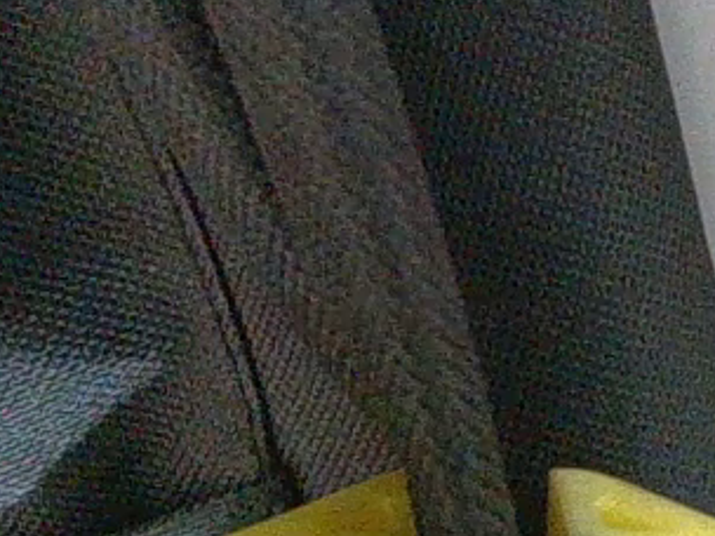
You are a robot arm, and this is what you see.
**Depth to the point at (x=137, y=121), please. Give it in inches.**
3.9 inches

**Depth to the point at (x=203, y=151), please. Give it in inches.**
3.7 inches

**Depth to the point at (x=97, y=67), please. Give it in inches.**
3.8 inches

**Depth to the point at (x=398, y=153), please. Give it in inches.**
2.7 inches

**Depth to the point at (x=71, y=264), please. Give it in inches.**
4.1 inches

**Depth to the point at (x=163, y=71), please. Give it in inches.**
3.6 inches

